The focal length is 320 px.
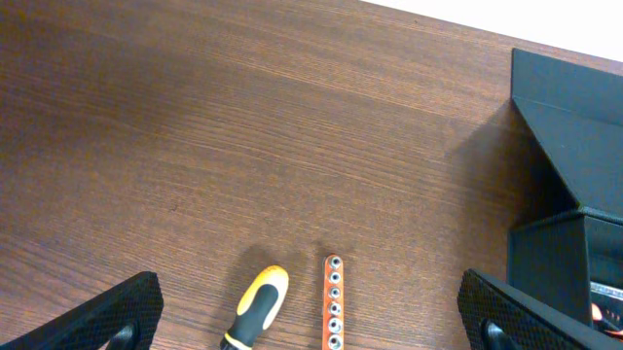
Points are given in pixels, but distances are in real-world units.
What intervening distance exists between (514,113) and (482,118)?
43 millimetres

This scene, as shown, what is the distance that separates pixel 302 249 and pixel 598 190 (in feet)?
0.846

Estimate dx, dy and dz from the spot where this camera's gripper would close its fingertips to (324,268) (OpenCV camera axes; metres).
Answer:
(0.011, 0.047, 0.179)

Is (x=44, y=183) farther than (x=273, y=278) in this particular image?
Yes

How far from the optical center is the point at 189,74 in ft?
1.153

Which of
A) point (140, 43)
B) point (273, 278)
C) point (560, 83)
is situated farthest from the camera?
point (560, 83)

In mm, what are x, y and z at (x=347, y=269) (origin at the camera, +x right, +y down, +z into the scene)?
(31, 86, 290)

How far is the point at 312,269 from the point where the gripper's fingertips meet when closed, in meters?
0.198

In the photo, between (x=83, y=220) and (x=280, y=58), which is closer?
(x=83, y=220)

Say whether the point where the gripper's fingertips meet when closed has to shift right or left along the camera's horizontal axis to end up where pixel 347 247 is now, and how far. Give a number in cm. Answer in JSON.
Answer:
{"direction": "right", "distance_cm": 3.3}

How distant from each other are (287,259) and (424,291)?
0.129 m

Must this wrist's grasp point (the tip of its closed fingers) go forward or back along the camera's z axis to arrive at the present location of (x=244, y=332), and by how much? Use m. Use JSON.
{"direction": "forward", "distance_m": 0.145}

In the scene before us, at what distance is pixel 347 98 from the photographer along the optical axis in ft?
1.174

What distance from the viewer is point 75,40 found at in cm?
35.5

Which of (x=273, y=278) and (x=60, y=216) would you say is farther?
(x=60, y=216)

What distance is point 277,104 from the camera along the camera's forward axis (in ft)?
1.139

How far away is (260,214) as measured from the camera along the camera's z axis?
30.1cm

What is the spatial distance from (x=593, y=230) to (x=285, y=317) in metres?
0.267

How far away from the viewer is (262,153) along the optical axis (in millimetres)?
325

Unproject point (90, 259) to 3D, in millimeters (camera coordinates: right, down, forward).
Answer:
(-195, 73, 273)

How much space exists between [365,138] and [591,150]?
0.233m

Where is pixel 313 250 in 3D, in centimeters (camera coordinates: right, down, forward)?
(0.1, 6.9, 29.3)

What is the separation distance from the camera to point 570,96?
1.273 ft

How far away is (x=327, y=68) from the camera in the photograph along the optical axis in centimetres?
37.1

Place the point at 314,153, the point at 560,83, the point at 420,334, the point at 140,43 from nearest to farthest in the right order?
the point at 420,334
the point at 314,153
the point at 140,43
the point at 560,83

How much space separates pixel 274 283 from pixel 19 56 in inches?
14.56

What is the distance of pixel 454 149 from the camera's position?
0.346 metres
